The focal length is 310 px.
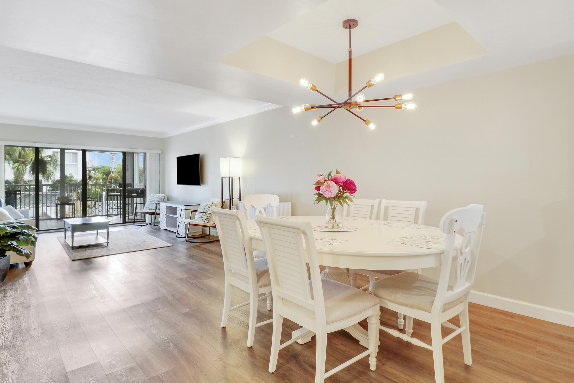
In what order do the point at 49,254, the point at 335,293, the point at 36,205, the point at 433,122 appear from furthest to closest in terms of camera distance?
the point at 36,205 → the point at 49,254 → the point at 433,122 → the point at 335,293

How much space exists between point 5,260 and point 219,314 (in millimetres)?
2749

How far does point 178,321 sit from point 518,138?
3271mm

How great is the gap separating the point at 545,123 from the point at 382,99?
1.55 metres

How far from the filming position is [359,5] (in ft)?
8.00

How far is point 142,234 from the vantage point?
623cm

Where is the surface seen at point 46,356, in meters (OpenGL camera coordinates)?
(-1.56, -1.07, -1.95)

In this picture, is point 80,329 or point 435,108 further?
point 435,108

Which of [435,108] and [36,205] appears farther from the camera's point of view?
[36,205]

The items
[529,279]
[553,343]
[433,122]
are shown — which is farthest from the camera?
[433,122]

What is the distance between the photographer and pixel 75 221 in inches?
204

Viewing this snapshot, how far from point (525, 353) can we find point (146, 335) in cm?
262

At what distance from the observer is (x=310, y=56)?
11.3 ft

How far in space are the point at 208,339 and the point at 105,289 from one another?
1625 millimetres

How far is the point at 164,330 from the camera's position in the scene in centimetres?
232

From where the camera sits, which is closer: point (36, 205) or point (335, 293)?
point (335, 293)

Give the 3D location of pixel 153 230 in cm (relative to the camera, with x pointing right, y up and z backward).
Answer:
(-298, -87, -677)

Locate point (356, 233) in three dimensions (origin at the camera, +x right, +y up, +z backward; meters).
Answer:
(0.49, -0.30, -2.23)

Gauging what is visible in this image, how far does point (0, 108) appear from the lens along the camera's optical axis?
517cm

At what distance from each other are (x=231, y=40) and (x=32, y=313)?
9.23 feet

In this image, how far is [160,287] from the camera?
127 inches

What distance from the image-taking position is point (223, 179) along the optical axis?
6026 millimetres

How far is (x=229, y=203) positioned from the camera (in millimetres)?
5670
